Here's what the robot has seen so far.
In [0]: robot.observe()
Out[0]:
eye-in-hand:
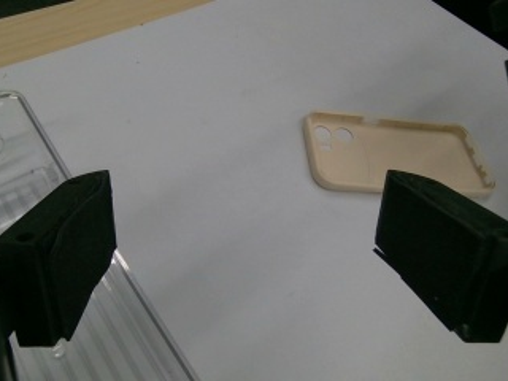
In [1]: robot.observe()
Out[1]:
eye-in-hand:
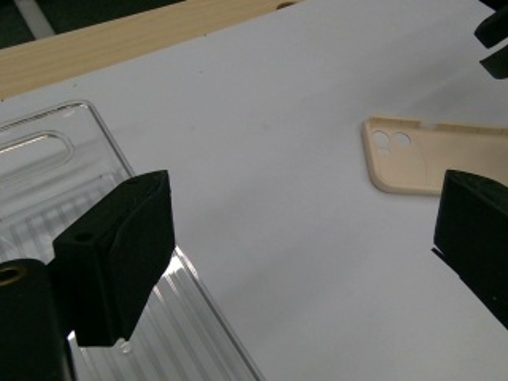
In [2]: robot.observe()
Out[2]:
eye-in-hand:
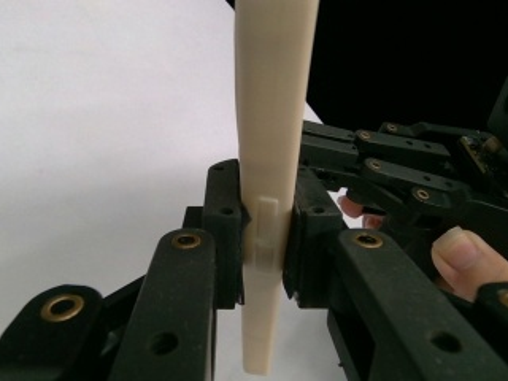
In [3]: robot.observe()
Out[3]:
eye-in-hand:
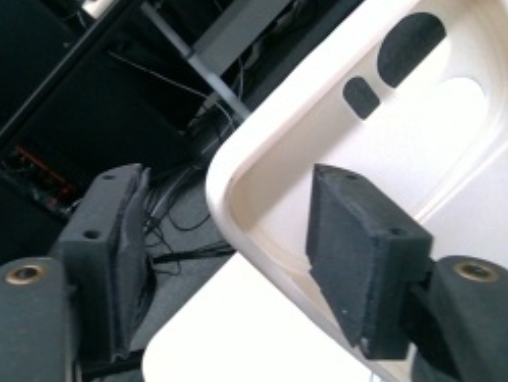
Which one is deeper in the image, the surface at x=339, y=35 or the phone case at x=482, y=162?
the phone case at x=482, y=162
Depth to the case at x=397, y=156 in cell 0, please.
33.1 cm
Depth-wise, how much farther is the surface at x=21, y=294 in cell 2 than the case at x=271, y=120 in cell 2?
8.8 cm
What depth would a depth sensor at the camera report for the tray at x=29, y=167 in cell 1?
27.4 cm
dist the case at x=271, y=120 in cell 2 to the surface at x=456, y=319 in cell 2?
4.8 cm
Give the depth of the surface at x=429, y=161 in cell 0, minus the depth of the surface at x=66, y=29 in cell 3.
-93.6 cm
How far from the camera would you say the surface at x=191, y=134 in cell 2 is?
31.0 cm
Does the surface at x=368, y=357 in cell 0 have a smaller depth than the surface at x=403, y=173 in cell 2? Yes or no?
no
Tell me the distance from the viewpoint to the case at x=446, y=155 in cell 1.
31.2 cm
